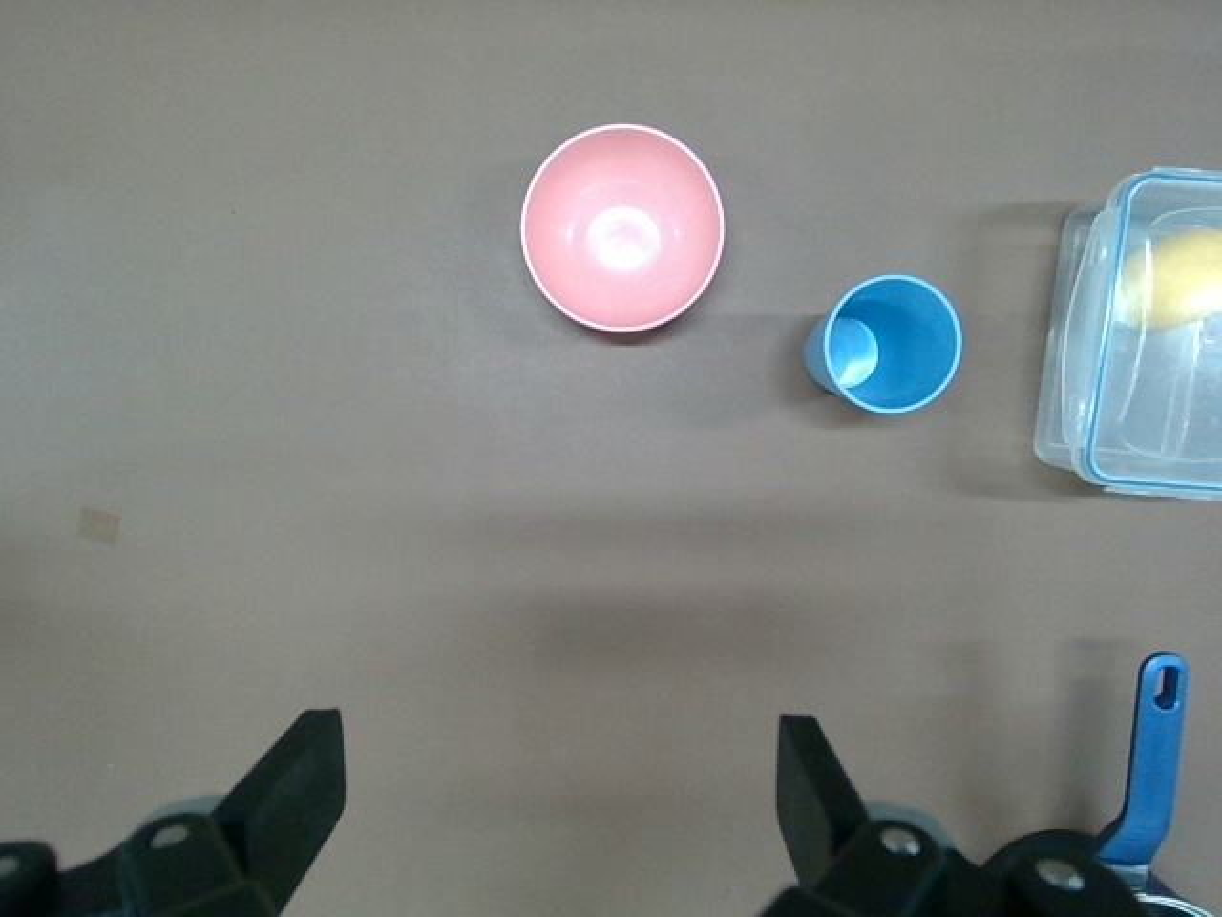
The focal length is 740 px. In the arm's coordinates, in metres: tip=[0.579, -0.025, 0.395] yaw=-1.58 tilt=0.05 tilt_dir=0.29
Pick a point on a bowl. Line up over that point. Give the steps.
Bowl: pixel (621, 209)
Going straight down, the gripper lands at: (604, 505)
Offset right in the picture ≈ 0.015 m
Offset up in the picture ≈ 0.216 m
Picture right, in the arm's axes = (cos(yaw), sin(yaw)) = (cos(-1.58), sin(-1.58)) = (-0.009, -1.000)
Picture up, in the arm's axes = (-sin(yaw), cos(yaw)) = (1.000, -0.009)
Move = offset right * picture right + offset up * picture up = 0.015 * (-0.009, -1.000) + 0.216 * (1.000, -0.009) = (0.216, -0.017) m
Goal = tip + move = (0.579, -0.025) + (0.216, -0.017) = (0.795, -0.042) m
Distance to move = sqrt(0.216^2 + (-0.017)^2) = 0.217 m
Already lined up (within 0.02 m)? 0.217 >= 0.02, so no
